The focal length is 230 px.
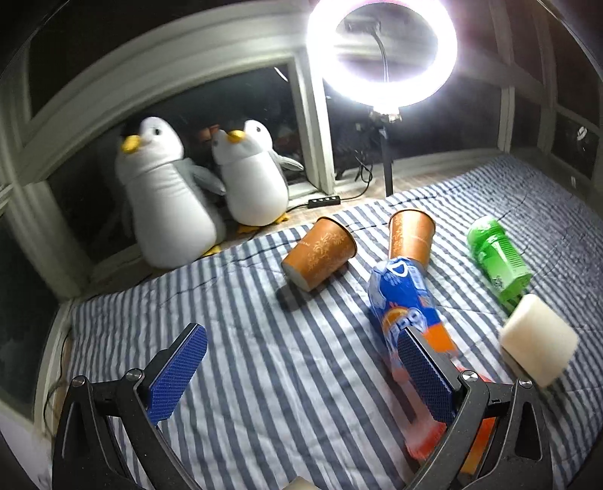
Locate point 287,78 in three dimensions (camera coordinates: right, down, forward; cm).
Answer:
(-3.2, -36.2, 37.1)

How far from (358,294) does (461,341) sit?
147 mm

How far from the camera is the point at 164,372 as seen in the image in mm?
70

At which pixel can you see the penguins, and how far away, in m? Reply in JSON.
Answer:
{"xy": [196, 192], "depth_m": 0.358}

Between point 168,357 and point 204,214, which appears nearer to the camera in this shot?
point 168,357

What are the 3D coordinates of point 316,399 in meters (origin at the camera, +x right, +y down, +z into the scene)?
(0.013, 0.142, 0.199)

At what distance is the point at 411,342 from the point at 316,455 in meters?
0.158

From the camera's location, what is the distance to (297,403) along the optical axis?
199 mm

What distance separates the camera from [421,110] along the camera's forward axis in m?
0.507

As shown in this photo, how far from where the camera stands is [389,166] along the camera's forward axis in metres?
0.429

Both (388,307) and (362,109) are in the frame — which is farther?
(362,109)

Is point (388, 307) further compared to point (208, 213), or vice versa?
point (208, 213)

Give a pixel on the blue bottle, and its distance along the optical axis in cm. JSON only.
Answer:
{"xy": [405, 301], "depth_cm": 20.2}

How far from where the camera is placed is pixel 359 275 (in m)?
0.312

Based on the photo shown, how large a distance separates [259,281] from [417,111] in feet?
2.032

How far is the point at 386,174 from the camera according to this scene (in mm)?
438

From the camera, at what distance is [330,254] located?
28.5cm

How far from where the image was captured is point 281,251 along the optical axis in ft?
1.215

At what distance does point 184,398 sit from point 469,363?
0.325 m
